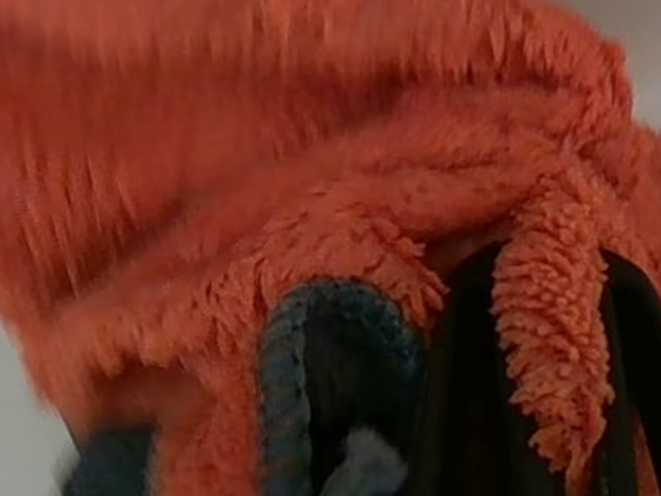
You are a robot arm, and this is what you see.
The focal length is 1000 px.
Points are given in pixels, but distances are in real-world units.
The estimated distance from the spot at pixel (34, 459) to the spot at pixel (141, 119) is 5.9 cm.
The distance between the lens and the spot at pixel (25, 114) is 14.0 cm.
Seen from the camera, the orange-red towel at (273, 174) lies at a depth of 13.4 cm.
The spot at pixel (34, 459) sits 16.1 cm from the camera.
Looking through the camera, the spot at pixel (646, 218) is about 12.2 cm away.
